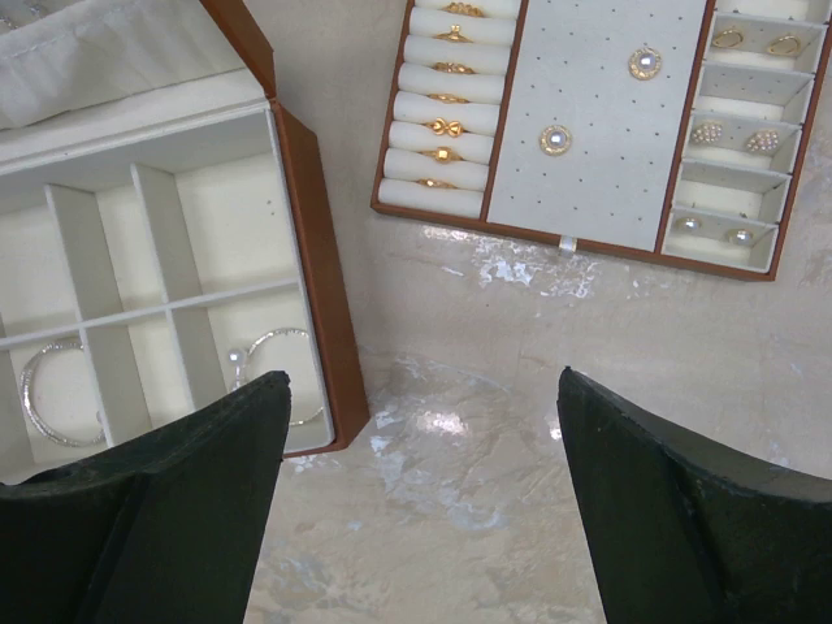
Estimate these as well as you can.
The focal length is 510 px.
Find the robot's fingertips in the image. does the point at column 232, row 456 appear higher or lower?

lower

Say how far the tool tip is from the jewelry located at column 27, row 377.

31.3 cm

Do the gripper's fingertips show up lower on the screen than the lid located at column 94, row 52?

yes

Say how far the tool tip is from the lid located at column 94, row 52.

20.1 cm

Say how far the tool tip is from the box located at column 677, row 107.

20.9 cm

